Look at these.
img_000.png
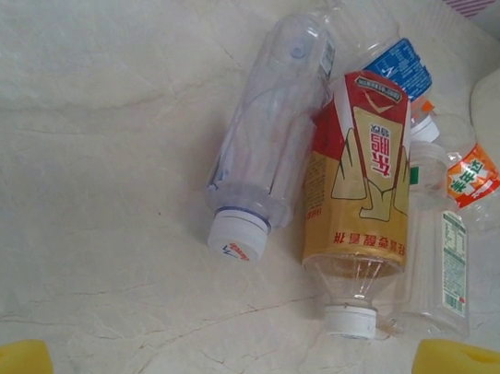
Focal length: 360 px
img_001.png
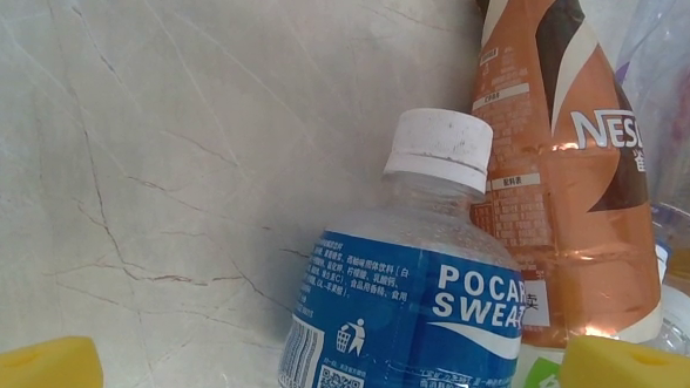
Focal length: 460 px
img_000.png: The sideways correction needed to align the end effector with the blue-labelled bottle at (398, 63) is 13.6 cm right.
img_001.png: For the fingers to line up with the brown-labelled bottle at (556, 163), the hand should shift 7.2 cm right.
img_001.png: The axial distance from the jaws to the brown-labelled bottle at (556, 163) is 6.5 cm.
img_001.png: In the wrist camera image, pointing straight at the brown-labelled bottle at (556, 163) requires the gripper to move up.
